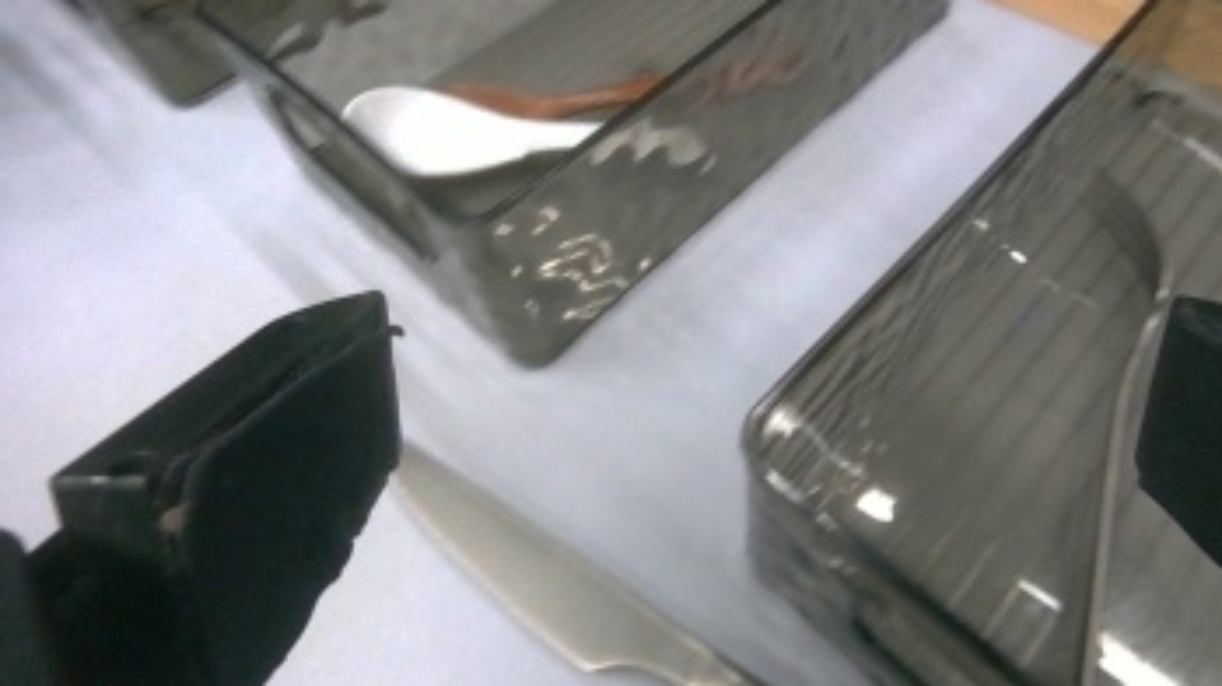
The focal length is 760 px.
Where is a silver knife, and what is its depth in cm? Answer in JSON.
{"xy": [561, 596], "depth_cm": 20.5}
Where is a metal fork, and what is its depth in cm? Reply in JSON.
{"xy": [1122, 418], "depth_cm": 22.4}
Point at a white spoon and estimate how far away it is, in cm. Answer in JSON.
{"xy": [477, 127], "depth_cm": 28.6}
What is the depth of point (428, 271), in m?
0.246
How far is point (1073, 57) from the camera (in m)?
0.323
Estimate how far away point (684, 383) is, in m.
0.241
